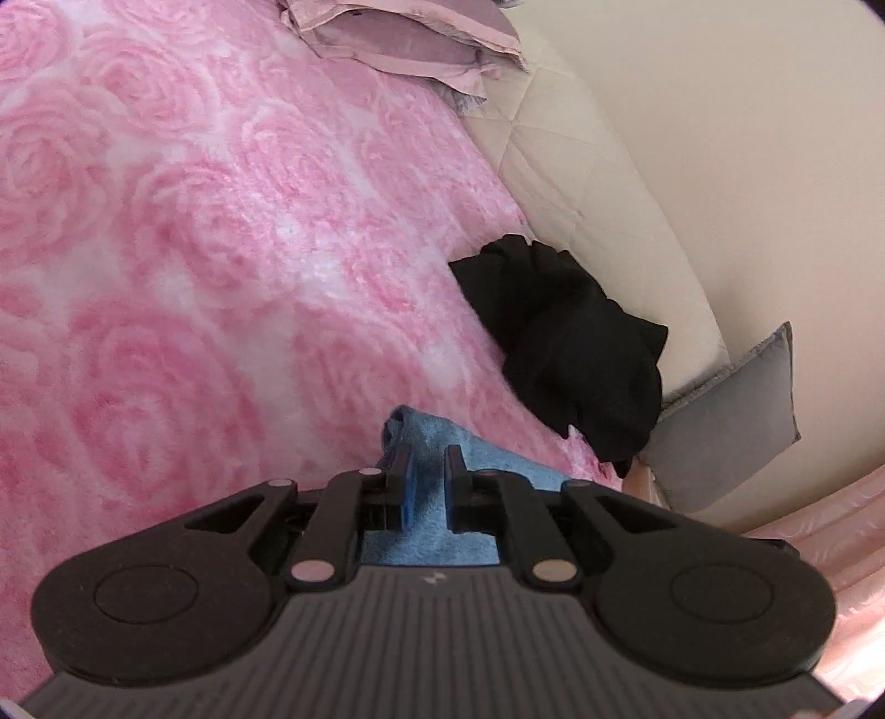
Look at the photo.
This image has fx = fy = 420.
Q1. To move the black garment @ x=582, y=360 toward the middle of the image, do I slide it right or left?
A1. left

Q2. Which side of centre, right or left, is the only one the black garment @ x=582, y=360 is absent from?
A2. left

